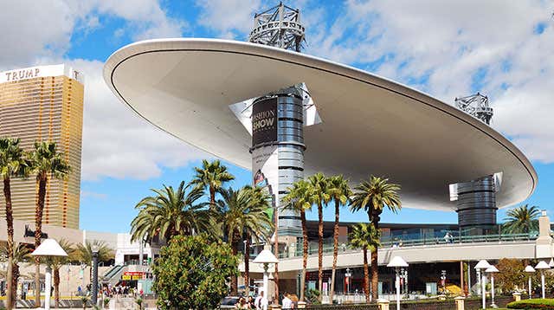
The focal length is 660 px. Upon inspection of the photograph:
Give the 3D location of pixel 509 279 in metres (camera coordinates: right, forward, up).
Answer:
(18.10, 51.56, -9.67)

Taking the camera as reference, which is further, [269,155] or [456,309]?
[269,155]

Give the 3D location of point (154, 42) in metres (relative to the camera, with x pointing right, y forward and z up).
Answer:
(-12.41, 67.06, 11.35)

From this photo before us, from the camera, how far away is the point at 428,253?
61.8 metres

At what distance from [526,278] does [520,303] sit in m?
10.8

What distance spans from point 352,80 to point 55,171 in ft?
108

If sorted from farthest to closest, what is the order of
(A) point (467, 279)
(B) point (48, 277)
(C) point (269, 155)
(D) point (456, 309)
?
1. (C) point (269, 155)
2. (A) point (467, 279)
3. (D) point (456, 309)
4. (B) point (48, 277)

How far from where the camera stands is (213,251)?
33.8 m

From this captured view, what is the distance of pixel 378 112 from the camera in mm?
76125

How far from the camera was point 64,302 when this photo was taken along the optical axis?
197 feet

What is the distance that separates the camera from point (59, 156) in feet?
164

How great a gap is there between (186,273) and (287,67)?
3945cm

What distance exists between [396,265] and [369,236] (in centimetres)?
1820

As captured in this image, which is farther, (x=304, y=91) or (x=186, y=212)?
(x=304, y=91)

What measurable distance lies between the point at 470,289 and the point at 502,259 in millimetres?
7454

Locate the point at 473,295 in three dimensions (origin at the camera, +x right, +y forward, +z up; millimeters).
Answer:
(15824, 53438, -11352)

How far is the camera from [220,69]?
70.7 metres

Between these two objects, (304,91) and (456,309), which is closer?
(456,309)

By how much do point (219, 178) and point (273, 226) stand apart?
7.09m

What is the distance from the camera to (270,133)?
250 feet

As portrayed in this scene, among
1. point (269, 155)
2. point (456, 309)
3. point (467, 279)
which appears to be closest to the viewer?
point (456, 309)

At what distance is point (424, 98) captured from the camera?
71.8 meters

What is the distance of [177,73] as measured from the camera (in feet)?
239
